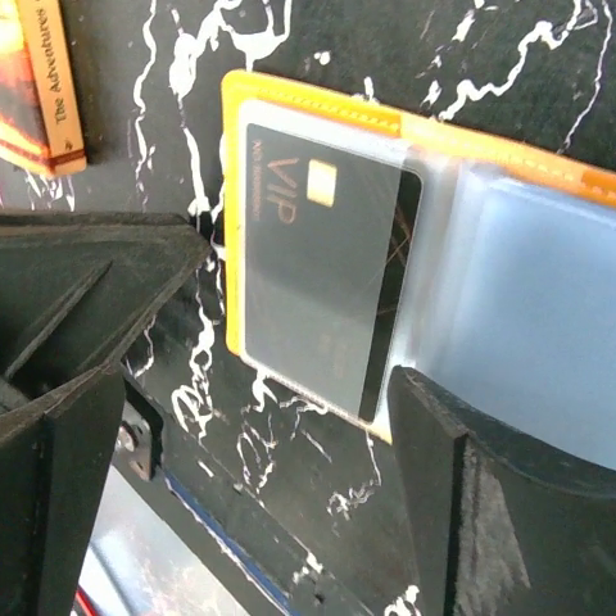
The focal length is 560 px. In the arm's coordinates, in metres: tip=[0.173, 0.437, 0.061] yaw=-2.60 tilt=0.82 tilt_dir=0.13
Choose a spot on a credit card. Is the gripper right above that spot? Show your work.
Credit card: at (326, 277)
Spot straight below the gripper: (329, 329)
Error right in the picture ≈ -0.002 m
Error up in the picture ≈ 0.018 m
Picture right, in the arm's axes = (cos(yaw), sin(yaw)) = (cos(-2.60), sin(-2.60)) = (-0.857, -0.516)
Picture up, in the arm's axes = (-sin(yaw), cos(yaw)) = (0.516, -0.857)
Move = error right × picture right + error up × picture up = -0.002 × (-0.857, -0.516) + 0.018 × (0.516, -0.857) = (0.011, -0.014) m
Target = tip + move = (0.173, 0.437) + (0.011, -0.014) = (0.184, 0.423) m
Length of the move = √(0.011² + (-0.014)²) = 0.018 m
Lined up (within 0.02 m)? 0.018 < 0.02, so yes
